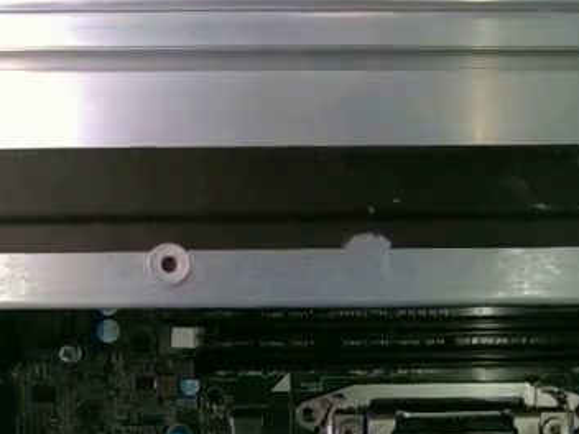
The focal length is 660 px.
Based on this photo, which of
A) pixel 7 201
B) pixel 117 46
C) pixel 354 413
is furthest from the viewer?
pixel 117 46

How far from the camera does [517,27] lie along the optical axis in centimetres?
26.0

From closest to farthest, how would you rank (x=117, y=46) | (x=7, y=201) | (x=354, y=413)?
1. (x=7, y=201)
2. (x=354, y=413)
3. (x=117, y=46)

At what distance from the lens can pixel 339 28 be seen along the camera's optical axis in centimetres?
25.4

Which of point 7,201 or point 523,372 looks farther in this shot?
point 523,372

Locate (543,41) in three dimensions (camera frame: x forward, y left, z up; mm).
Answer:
(261, -98, 68)

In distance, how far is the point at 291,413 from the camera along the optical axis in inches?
8.83

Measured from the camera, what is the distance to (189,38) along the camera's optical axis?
24.8cm

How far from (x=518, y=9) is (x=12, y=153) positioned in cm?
23.5

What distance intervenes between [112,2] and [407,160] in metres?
0.201

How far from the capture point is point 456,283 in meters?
0.077

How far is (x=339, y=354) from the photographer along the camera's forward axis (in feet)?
0.738

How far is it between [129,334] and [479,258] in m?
0.165

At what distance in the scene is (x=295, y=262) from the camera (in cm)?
7.6

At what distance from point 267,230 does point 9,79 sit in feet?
0.662

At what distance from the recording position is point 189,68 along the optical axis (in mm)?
249

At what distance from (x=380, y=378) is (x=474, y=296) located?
0.511 ft

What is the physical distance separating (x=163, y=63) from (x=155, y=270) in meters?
0.188

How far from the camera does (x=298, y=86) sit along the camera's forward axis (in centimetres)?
25.3

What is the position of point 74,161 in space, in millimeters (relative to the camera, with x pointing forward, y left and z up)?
(73, 24, 6)

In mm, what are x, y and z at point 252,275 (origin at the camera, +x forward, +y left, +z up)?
(76, 4, -7)

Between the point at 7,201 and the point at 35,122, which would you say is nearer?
the point at 7,201

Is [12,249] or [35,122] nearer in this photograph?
[12,249]
